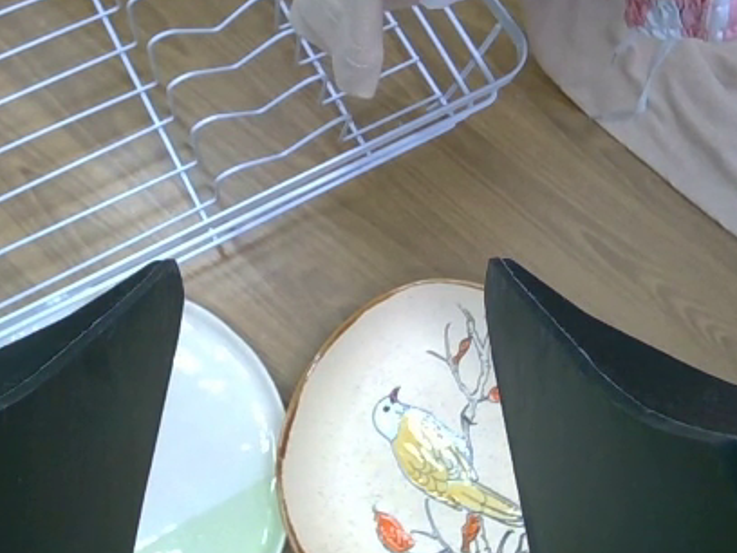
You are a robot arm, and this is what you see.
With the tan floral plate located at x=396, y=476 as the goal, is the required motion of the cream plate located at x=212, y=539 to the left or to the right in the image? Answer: Right
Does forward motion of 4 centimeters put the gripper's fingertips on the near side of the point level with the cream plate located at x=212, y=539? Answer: No
